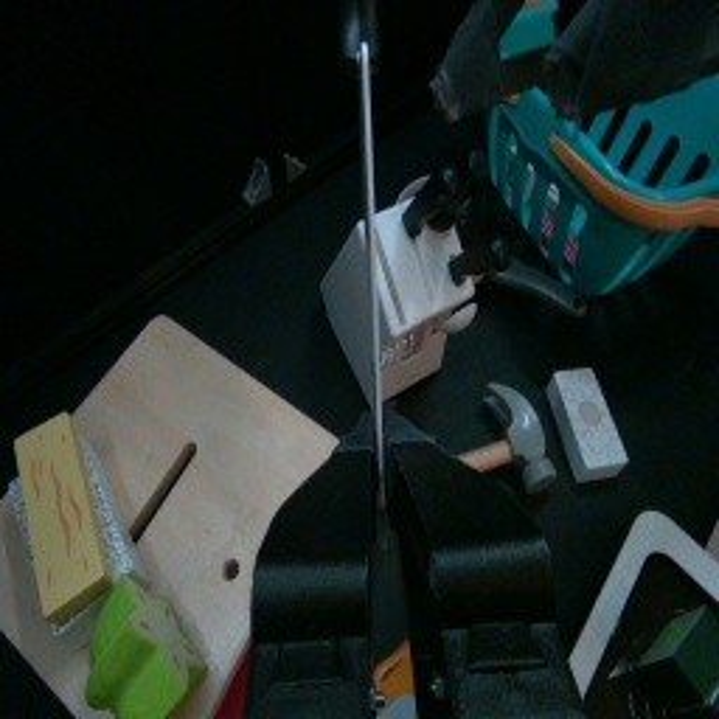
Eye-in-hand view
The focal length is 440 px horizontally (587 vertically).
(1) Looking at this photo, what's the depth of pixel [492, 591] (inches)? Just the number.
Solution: 2.8
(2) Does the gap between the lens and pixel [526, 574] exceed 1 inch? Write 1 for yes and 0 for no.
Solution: 1
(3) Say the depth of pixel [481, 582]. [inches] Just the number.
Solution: 2.8
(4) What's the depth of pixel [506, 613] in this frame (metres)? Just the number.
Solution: 0.071
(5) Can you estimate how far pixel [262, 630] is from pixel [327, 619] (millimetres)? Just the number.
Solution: 10
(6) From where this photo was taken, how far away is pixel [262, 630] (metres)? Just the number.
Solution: 0.070
